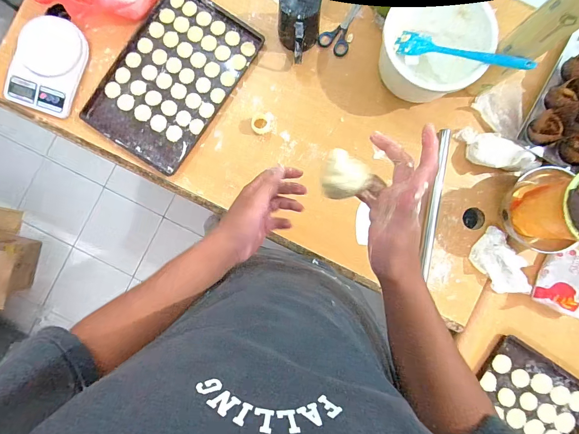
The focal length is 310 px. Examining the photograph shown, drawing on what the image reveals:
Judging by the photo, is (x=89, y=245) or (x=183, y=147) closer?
(x=183, y=147)

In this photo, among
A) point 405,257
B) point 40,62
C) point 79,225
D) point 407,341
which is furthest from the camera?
point 79,225

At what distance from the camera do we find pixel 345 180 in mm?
352

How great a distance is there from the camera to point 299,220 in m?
0.753

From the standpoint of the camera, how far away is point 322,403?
21.7 cm

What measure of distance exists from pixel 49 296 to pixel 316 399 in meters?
1.639

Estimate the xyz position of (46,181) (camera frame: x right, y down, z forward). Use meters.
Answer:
(-1.124, -0.164, 1.454)

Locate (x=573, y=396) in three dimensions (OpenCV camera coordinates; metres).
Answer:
(0.623, 0.393, 0.689)

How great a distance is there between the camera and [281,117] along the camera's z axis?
707mm

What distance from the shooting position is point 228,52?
27.88 inches

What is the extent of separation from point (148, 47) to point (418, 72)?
60.2 centimetres

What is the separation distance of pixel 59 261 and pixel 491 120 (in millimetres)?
1713

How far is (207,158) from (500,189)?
2.116ft

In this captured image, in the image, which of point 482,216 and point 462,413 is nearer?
point 462,413

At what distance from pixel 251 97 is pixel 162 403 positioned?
63.8cm

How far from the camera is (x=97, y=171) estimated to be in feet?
4.705

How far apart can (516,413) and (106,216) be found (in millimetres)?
1636

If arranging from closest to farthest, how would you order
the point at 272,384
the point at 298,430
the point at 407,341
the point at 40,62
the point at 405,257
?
1. the point at 298,430
2. the point at 272,384
3. the point at 405,257
4. the point at 407,341
5. the point at 40,62

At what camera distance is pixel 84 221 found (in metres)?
1.442

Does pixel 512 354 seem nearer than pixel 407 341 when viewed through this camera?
No

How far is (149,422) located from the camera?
18.0cm

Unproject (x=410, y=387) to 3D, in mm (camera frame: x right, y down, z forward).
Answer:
(135, 189, 350)

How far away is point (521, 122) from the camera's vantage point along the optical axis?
678 mm
